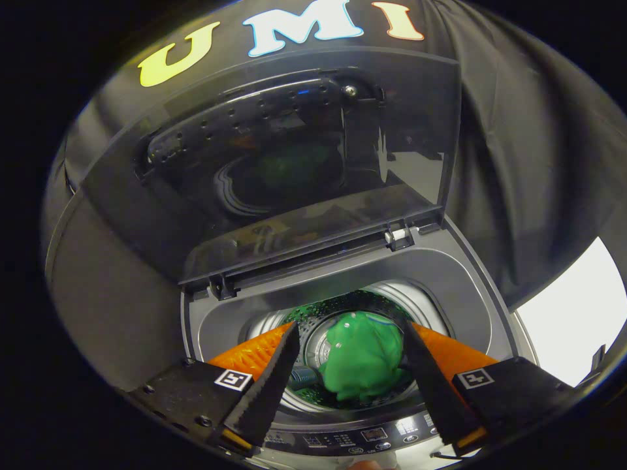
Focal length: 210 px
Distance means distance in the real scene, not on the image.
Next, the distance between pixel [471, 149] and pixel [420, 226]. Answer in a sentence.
The distance separating pixel [471, 149] and pixel [420, 226] is roughly 0.684 meters.
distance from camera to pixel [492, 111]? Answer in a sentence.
The estimated depth of pixel [492, 111] from the camera is 0.380 meters.
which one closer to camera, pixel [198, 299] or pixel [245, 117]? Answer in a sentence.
Between pixel [198, 299] and pixel [245, 117], the lens is nearest to pixel [245, 117].
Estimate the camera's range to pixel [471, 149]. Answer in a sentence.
The camera sees pixel [471, 149] at a depth of 0.584 meters.
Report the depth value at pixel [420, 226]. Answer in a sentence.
The camera's distance to pixel [420, 226] comes out to 0.256 meters.
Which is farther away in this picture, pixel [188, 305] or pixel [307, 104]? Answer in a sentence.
Between pixel [188, 305] and pixel [307, 104], the object deeper in the scene is pixel [188, 305].
